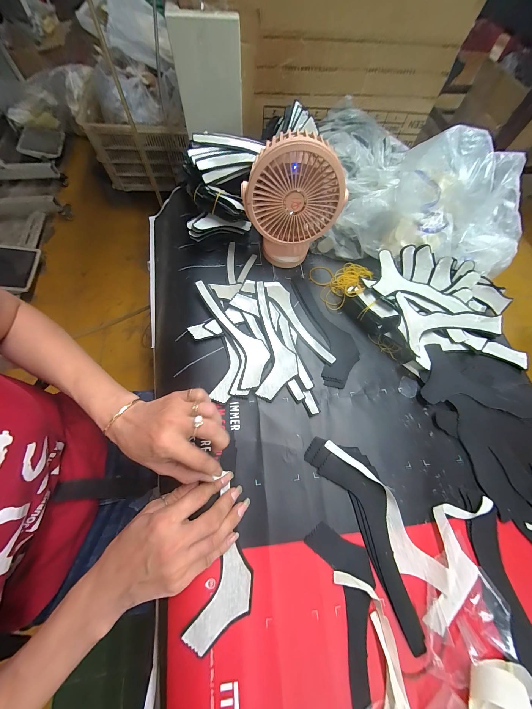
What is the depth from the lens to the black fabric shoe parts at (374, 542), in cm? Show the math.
Edges: (311, 440), (426, 648)
Actual size parallel to the image plane ~ 26.8 cm
Size in the image = sqrt((426 - 311)**2 + (648 - 440)**2) = 238 px
Focal length ~ 240 px
Distance = focal length * actual size / size in the image = 240 * 26.8 / 238 = 27.0 cm
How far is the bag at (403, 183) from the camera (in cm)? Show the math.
Edges: (318, 131), (526, 158)
Actual size parallel to the image plane ~ 36.4 cm
Size in the image = sqrt((526 - 318)**2 + (158 - 131)**2) = 210 px
Distance = focal length * actual size / size in the image = 240 * 36.4 / 210 = 41.6 cm
